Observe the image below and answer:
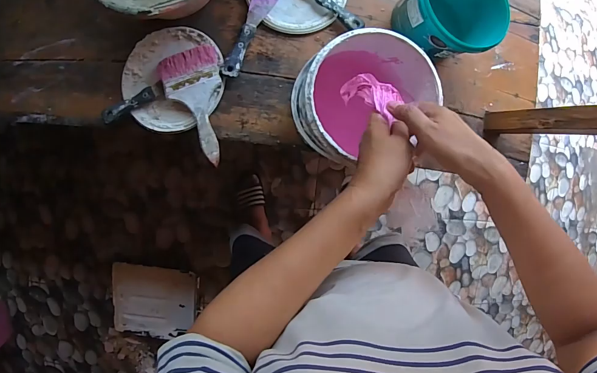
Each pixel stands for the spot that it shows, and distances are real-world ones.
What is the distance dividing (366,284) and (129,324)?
4.187 feet

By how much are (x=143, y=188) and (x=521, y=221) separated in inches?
48.93

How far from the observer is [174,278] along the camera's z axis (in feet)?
4.352

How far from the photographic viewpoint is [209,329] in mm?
350

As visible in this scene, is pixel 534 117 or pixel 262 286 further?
pixel 534 117

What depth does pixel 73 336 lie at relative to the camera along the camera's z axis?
4.465ft

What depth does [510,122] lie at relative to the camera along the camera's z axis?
58.8 cm

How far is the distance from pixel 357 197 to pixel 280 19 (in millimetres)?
392

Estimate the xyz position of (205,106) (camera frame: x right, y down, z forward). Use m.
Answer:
(-0.152, -0.129, 0.585)

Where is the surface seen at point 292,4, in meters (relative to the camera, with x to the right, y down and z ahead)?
(-0.017, -0.319, 0.600)

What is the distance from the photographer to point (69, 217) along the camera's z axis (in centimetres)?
126.6

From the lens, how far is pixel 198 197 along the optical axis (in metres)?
1.335

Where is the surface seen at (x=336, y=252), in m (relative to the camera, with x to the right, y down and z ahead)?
(0.038, 0.067, 0.375)

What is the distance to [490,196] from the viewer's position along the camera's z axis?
0.340 meters

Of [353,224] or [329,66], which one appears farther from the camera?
[329,66]

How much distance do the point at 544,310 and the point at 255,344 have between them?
313mm

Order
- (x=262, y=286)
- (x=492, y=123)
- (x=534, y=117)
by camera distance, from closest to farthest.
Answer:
(x=262, y=286) < (x=534, y=117) < (x=492, y=123)

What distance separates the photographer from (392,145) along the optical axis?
37.8 cm

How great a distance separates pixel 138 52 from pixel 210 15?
13.9 centimetres

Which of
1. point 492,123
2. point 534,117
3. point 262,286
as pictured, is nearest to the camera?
point 262,286

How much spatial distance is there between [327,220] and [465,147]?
155mm

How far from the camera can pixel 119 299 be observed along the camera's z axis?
1.298 meters

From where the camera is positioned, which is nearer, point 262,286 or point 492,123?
point 262,286
